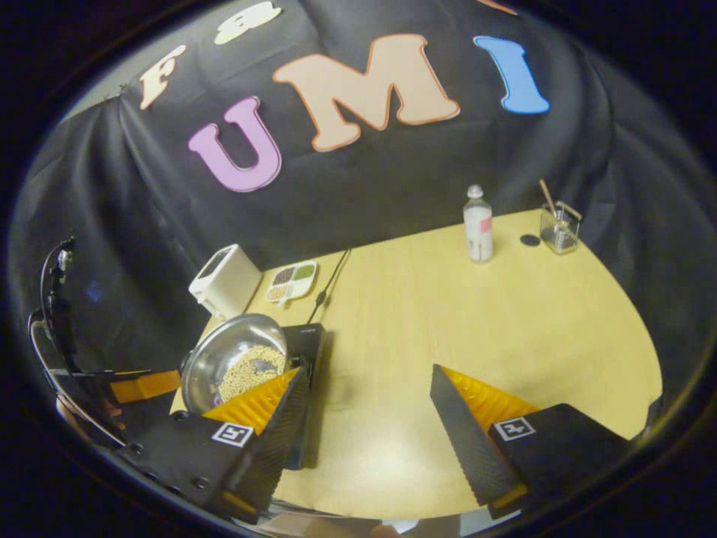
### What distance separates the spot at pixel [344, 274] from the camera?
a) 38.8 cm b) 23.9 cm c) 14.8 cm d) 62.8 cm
d

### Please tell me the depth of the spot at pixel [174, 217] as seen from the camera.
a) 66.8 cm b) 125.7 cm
a

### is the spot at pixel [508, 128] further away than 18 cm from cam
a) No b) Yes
b

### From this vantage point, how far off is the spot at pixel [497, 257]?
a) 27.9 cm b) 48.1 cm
b

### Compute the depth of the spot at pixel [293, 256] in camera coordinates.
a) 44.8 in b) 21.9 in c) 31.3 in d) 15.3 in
c

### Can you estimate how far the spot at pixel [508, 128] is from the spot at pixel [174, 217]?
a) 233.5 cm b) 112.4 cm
b

